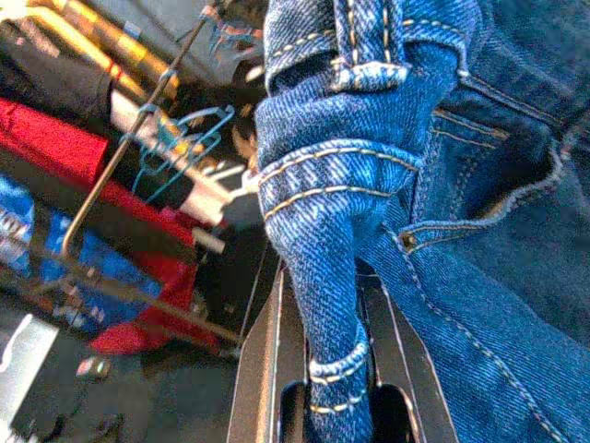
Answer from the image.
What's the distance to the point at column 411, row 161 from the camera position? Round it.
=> 0.08 m from the camera.
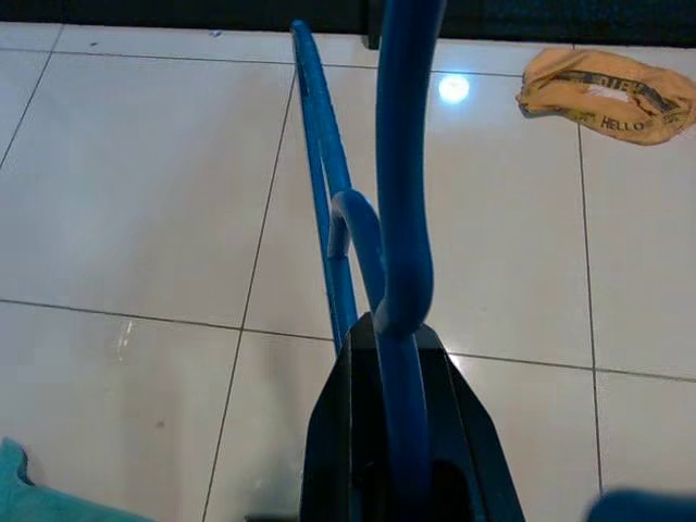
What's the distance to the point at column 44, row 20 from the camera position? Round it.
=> 1.06 m from the camera.
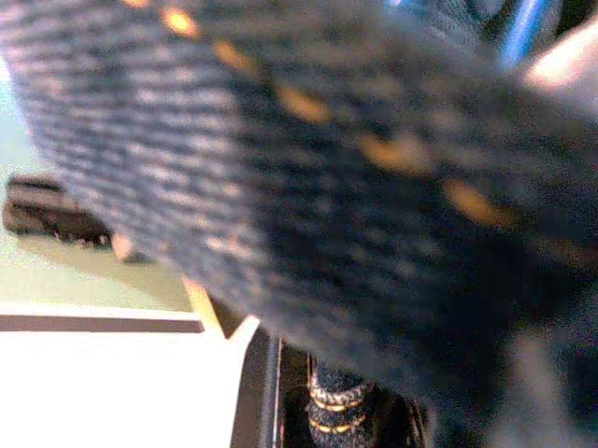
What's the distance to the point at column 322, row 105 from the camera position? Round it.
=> 0.06 m from the camera.
